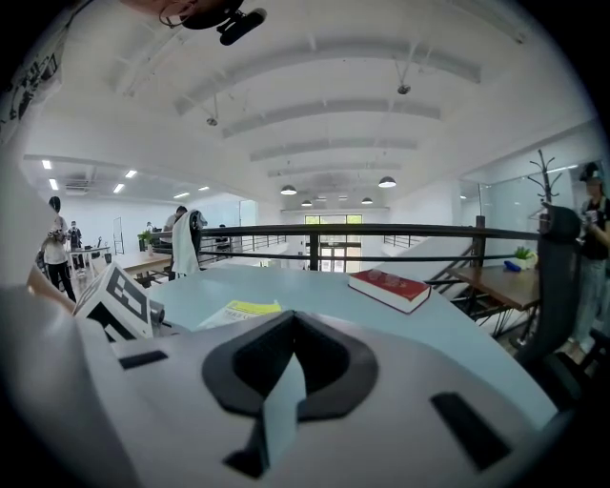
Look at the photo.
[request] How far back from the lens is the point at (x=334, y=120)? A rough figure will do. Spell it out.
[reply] two hundred ninety-five centimetres
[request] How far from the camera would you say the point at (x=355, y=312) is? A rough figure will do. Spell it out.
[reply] thirty-eight centimetres
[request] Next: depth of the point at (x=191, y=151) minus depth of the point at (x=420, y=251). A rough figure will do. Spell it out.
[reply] thirty-nine centimetres
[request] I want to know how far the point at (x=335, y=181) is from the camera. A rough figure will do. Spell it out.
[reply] five hundred eighty-nine centimetres
